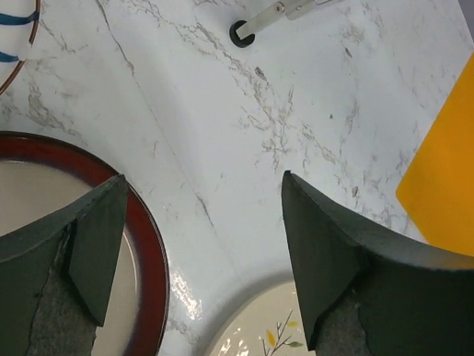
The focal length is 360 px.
From the hand's current position, the orange board at column 445, row 192 is to the right.
Moving straight along its axis, the tool tip reaches the level of the orange board at column 445, row 192 after 15.5cm.
